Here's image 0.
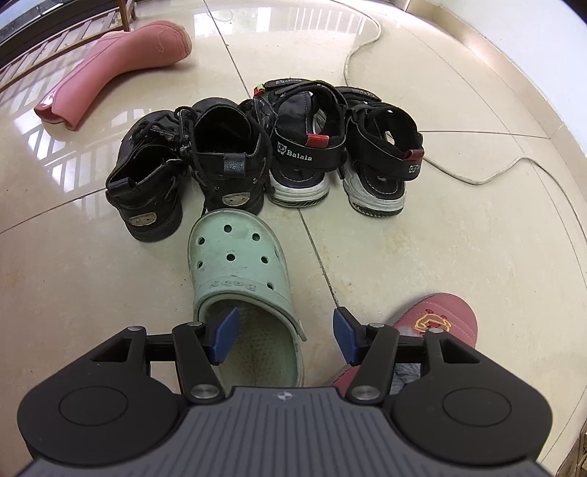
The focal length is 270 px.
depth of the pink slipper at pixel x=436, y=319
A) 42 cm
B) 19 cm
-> B)
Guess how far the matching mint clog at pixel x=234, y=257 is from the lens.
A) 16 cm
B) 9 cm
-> A)
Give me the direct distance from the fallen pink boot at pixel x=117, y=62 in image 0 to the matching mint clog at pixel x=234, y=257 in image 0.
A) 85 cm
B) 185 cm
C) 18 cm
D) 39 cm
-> D)
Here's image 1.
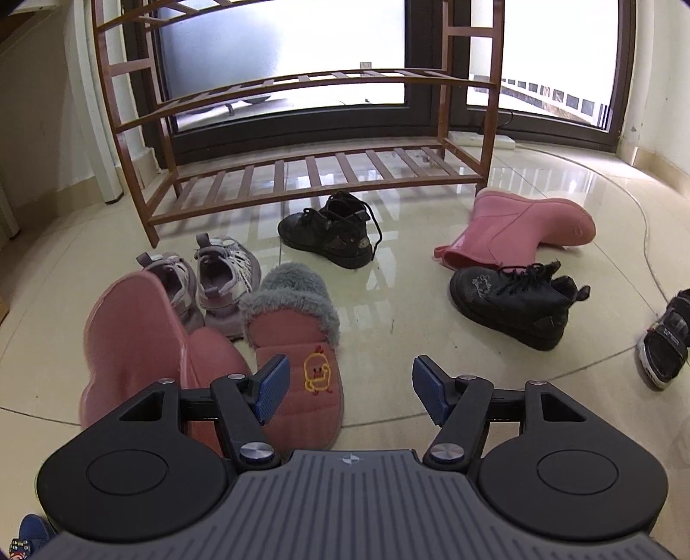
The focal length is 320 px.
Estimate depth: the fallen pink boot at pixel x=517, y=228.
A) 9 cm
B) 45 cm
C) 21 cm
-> B)
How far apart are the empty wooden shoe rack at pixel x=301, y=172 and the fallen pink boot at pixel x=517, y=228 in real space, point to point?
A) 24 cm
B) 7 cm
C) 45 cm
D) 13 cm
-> C)
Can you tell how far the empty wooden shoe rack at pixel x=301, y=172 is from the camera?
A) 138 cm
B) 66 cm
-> B)
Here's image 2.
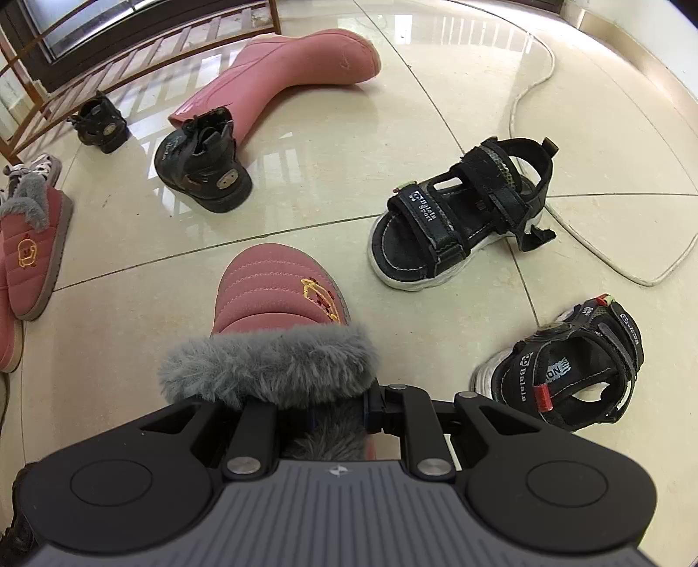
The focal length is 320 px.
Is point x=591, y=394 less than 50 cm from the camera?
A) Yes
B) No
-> A)
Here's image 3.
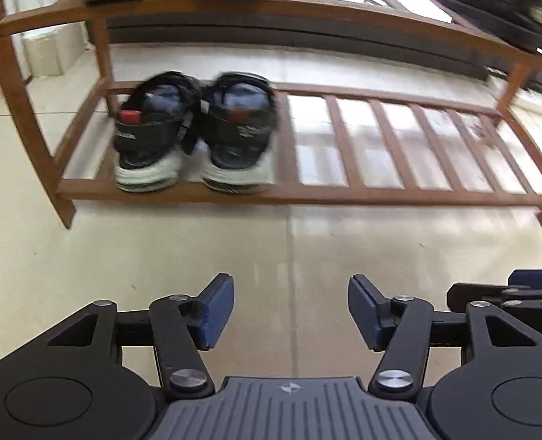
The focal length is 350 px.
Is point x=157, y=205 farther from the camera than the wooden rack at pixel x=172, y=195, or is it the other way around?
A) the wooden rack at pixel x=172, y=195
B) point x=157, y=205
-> B)
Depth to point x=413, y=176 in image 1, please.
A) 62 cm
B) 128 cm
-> A)
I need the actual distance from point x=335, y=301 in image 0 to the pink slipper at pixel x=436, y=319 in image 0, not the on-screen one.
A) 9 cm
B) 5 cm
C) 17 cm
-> A)
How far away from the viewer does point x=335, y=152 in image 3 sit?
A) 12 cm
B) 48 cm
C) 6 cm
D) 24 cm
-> B)
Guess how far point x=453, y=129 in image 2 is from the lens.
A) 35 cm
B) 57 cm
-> A)
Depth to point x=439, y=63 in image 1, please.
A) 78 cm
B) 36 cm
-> A)
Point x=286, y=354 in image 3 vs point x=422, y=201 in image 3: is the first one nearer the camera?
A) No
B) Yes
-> B)
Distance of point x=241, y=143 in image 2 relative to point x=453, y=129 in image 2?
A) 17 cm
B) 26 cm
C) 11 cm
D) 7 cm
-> B)
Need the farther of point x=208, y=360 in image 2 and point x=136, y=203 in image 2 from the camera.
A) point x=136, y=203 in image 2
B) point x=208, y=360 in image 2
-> A)
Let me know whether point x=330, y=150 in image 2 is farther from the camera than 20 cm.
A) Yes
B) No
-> A)
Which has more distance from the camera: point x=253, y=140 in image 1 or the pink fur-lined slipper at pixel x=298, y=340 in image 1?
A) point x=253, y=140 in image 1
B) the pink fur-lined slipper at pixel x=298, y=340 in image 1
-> A)
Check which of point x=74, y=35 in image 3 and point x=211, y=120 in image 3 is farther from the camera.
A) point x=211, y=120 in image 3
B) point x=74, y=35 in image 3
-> B)
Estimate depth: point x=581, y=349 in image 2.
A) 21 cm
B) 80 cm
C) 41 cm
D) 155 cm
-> A)
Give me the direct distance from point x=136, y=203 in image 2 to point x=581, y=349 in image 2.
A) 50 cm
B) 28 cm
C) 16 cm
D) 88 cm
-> A)
